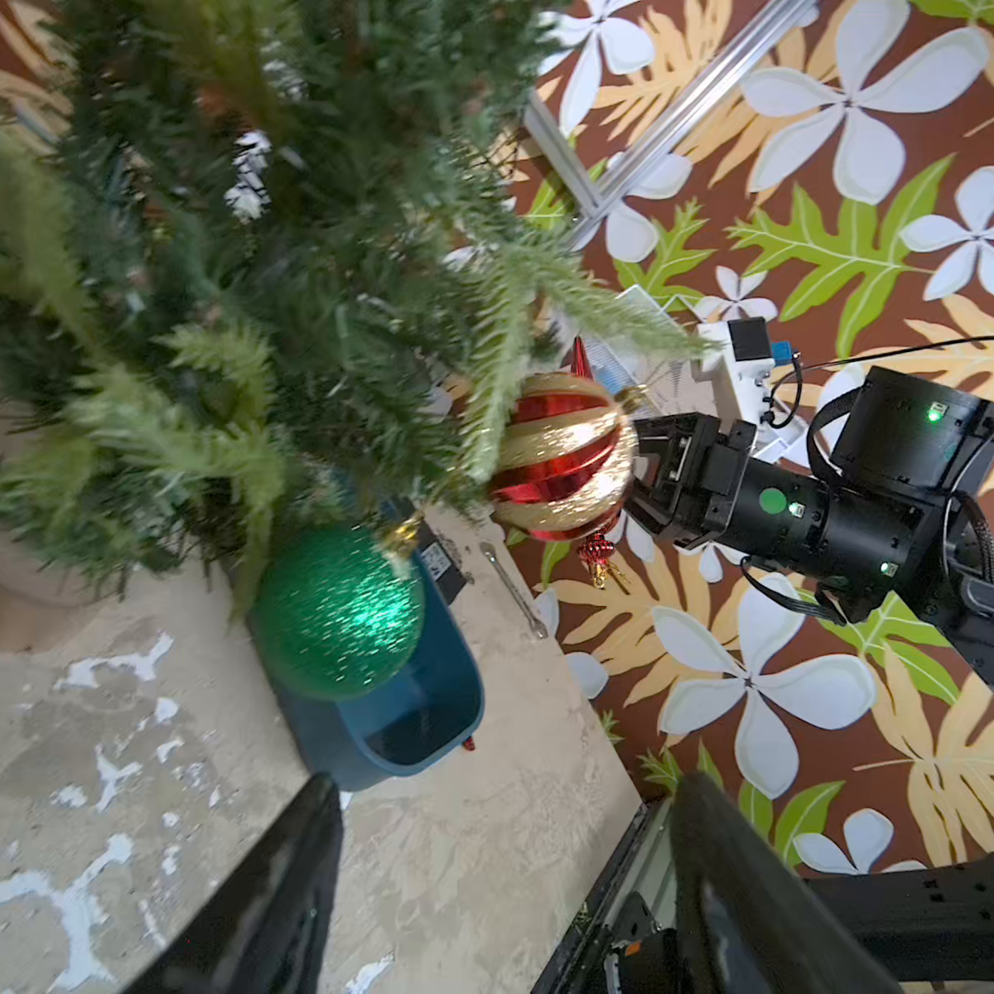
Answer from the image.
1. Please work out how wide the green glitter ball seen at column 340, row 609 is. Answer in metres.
That'd be about 0.054 metres.
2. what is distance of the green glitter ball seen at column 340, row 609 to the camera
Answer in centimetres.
The depth is 17.5 centimetres.
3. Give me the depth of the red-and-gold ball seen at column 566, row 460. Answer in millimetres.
Its depth is about 237 millimetres.
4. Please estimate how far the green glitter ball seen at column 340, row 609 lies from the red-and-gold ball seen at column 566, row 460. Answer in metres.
Straight line: 0.110 metres.
